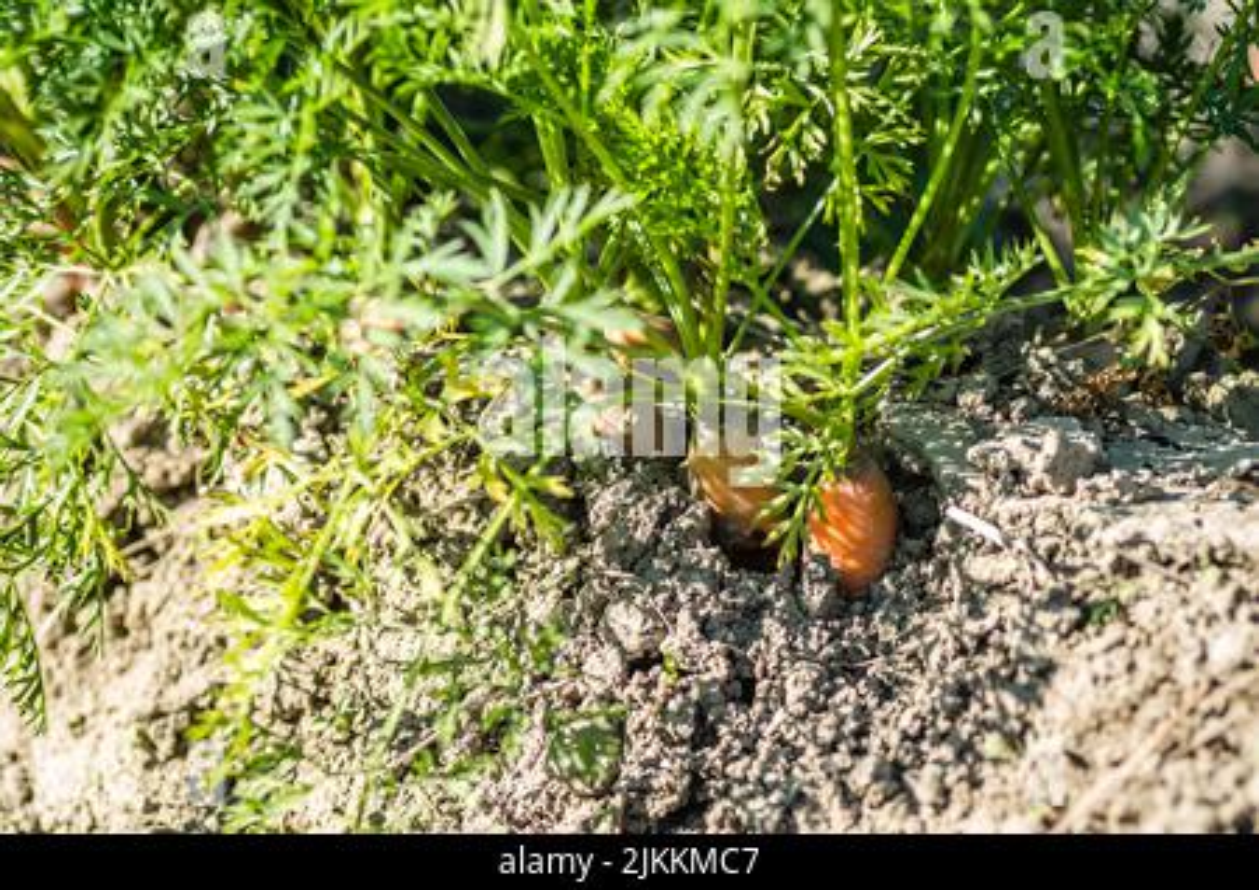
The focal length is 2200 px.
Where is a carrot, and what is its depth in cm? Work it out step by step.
Location: (857, 524)
Opposite edges: (851, 591), (860, 460)
Size in the image = √((860 − 851)² + (591 − 460)²) = 131 px
Real size ≈ 4.8 cm
Distance = focal length × real size / size in the image = 2200 × 4.8 / 131 = 80.6 cm
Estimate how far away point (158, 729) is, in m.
0.845
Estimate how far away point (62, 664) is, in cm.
89.5
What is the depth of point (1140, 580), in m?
0.746
